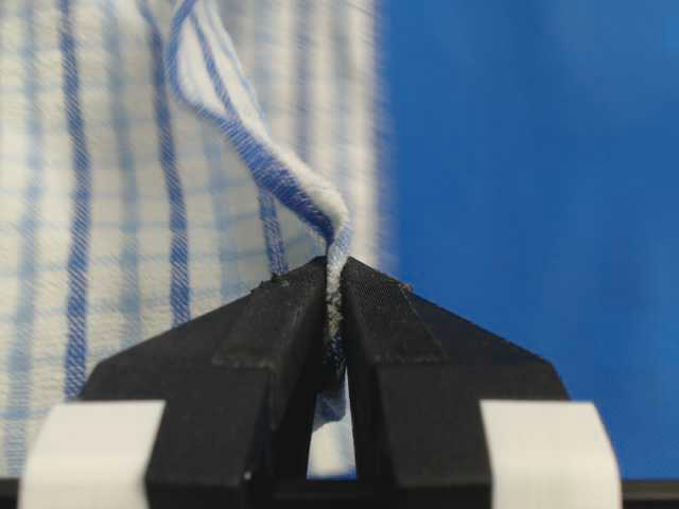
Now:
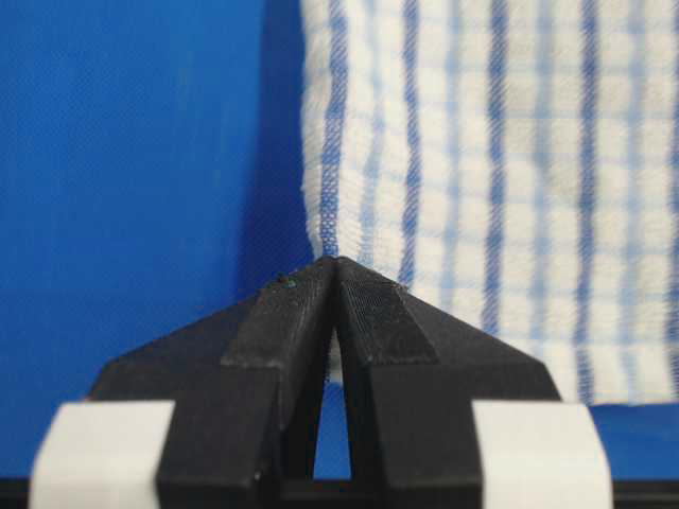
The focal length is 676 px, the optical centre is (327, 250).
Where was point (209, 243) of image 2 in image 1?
out of view
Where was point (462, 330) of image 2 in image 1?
on the gripper
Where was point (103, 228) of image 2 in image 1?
out of view
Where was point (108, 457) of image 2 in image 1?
on the gripper
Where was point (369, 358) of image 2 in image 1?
on the gripper
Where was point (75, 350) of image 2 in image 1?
out of view
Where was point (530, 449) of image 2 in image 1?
on the gripper
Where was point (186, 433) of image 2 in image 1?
on the gripper
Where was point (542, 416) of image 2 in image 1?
on the gripper
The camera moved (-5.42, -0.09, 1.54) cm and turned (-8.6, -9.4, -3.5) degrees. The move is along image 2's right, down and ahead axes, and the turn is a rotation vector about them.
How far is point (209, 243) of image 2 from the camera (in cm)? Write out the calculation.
In image 1: out of view, so can't triangulate
Estimated depth ≈ 21.1 cm
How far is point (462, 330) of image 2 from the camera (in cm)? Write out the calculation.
In image 1: it moves with the camera, so can't triangulate
Estimated depth ≈ 10.8 cm
